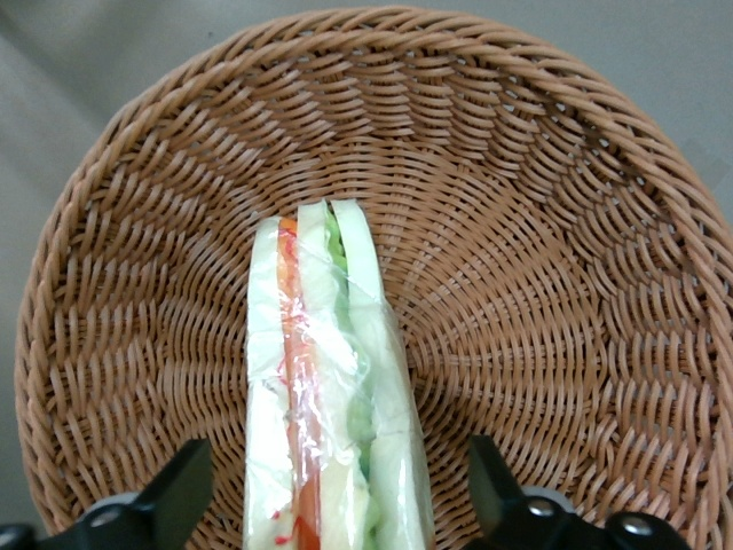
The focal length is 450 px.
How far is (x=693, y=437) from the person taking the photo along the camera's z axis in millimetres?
167

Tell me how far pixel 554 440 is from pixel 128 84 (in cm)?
28.6

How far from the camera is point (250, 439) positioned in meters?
0.126

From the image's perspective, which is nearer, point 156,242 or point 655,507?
point 655,507

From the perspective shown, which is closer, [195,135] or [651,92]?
[195,135]

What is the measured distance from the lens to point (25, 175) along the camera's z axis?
248 mm

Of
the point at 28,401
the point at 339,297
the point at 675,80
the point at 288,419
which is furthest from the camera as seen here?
the point at 675,80

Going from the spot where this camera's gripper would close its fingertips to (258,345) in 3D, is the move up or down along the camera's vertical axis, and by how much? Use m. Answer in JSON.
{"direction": "up", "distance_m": 0.032}

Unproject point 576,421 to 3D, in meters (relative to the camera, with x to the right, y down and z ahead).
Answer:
(0.095, 0.064, 0.202)

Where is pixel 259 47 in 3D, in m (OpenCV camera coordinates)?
(-0.044, -0.093, 0.176)

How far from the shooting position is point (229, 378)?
0.222 meters

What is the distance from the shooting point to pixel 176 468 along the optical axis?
12.5cm

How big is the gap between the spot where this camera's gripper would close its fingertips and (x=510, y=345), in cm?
9.2

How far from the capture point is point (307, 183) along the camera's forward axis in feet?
0.697

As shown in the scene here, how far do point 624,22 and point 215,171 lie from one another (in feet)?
0.690

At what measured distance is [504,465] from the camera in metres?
0.124

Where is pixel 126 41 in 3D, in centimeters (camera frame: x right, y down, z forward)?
(-13.3, -13.1, 24.1)

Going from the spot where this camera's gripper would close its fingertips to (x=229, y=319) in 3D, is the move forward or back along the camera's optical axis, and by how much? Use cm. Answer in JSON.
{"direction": "forward", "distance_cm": 5.8}

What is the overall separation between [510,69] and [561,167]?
47mm

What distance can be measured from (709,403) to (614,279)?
0.190ft

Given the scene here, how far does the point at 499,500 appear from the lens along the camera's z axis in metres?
0.110

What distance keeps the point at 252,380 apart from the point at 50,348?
11.4cm

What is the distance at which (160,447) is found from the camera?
0.736 ft

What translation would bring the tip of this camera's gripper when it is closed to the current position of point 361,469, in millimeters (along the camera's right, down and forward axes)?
(10, -3, -48)

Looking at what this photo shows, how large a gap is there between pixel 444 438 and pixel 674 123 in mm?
187

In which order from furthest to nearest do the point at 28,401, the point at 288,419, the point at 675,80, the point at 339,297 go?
1. the point at 675,80
2. the point at 28,401
3. the point at 339,297
4. the point at 288,419

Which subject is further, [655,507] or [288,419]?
[655,507]
